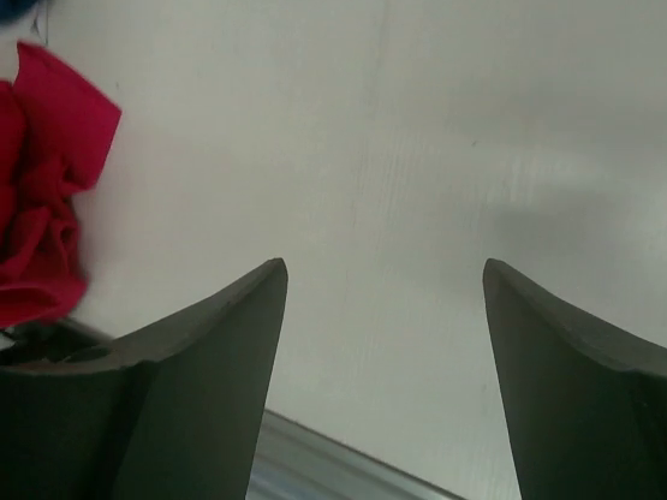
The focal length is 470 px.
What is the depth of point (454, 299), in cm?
33.9
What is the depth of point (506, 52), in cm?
31.3
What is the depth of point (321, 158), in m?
0.380
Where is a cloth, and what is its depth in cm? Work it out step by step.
Pixel: (57, 120)
Edge pixels: (60, 61), (60, 317)
Size in pixels = 317 - 61 = 256 px
True size: about 28.8 cm
Distance = focal length * true size / size in pixels = 470 * 28.8 / 256 = 52.9 cm
